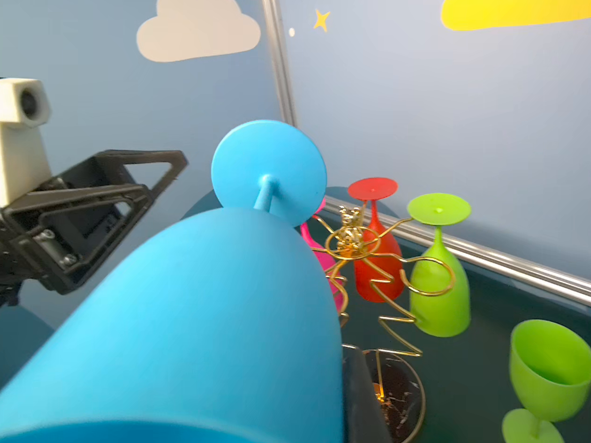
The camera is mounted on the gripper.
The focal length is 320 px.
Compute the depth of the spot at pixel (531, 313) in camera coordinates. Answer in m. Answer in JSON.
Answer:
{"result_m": 0.573}
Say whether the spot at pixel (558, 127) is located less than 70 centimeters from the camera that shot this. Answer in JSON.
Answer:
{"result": true}
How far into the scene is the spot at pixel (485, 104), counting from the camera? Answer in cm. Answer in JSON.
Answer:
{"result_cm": 52.9}
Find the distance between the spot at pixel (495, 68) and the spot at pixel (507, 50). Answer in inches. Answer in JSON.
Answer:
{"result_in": 1.2}
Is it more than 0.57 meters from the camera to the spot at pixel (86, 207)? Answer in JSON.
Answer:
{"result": false}
